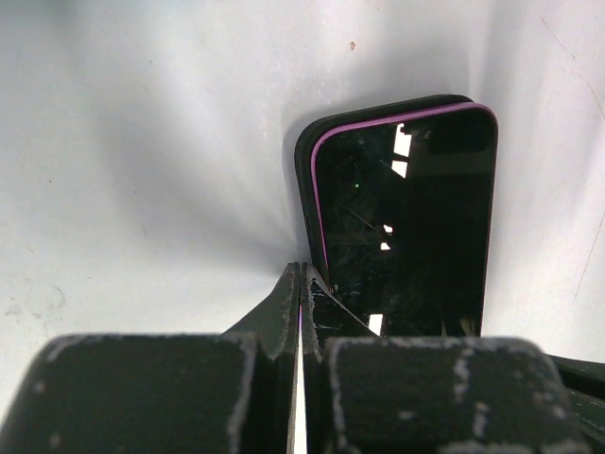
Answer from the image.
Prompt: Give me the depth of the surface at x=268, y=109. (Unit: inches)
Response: Approx. 5.1 inches.

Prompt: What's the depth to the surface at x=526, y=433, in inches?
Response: Approx. 1.2 inches.

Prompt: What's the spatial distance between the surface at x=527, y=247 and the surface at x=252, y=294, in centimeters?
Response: Approx. 14.9 centimeters.

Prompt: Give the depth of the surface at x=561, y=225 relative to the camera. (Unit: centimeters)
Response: Approx. 20.0 centimeters.

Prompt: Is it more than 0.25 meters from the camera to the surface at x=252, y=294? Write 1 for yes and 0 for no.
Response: 0

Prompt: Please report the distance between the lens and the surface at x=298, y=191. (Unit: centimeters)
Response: Approx. 14.3 centimeters.

